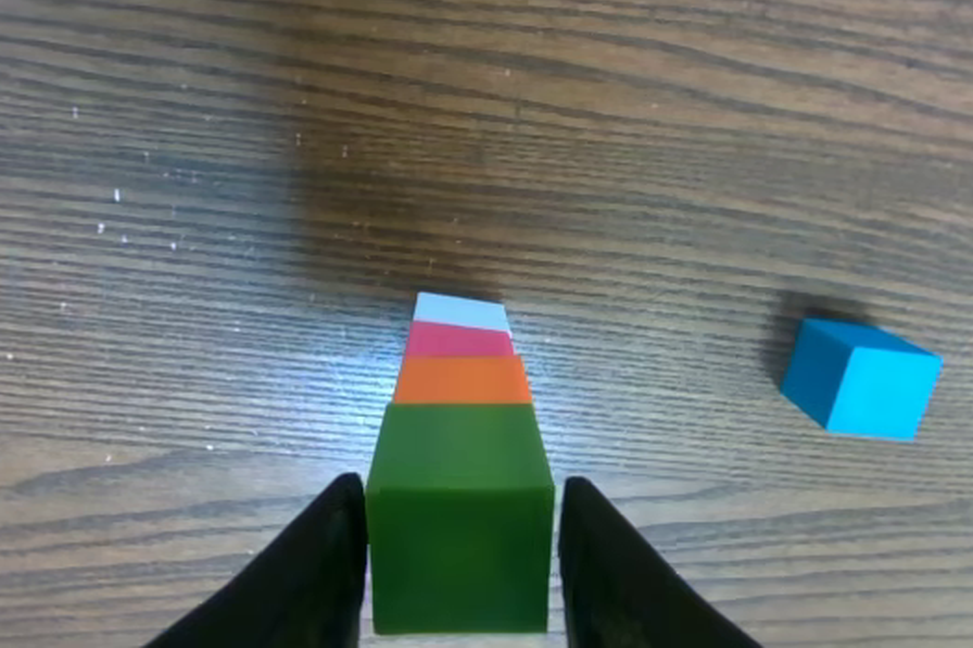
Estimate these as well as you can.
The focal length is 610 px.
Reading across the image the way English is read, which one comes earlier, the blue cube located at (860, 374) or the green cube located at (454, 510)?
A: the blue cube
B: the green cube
B
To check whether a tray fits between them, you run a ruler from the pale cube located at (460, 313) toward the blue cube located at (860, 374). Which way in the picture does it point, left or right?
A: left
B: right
B
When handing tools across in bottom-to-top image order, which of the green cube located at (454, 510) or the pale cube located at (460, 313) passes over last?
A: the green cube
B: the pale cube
B
